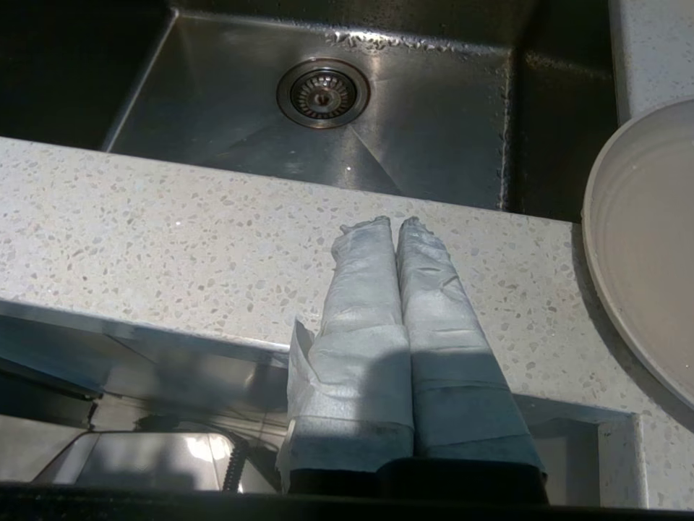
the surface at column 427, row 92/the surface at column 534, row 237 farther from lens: The surface at column 427, row 92.
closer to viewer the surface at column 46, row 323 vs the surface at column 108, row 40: The surface at column 46, row 323.
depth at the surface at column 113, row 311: 0.242 m.
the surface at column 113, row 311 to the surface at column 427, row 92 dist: 0.484 m.
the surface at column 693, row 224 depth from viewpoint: 0.251 m.
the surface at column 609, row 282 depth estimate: 0.228 m.
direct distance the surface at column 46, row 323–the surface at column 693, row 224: 0.377 m.
